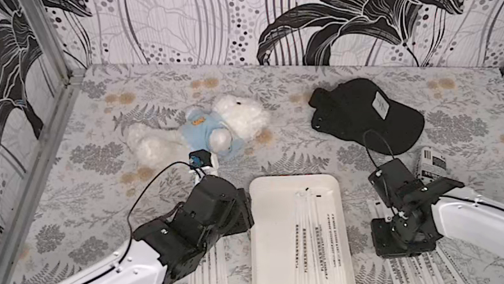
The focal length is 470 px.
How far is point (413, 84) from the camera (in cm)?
121.3
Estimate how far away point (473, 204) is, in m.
0.604
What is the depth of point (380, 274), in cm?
89.7
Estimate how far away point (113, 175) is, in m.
1.042
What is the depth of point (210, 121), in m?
1.018
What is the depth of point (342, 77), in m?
1.230
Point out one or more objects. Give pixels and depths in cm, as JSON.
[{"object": "black baseball cap", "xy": [358, 111], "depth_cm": 107.4}]
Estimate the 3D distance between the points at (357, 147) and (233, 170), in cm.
29.2
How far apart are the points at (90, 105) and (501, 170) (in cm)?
98.4
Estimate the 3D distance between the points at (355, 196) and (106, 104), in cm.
64.7
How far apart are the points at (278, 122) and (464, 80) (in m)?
0.507
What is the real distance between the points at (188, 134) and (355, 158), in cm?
38.1
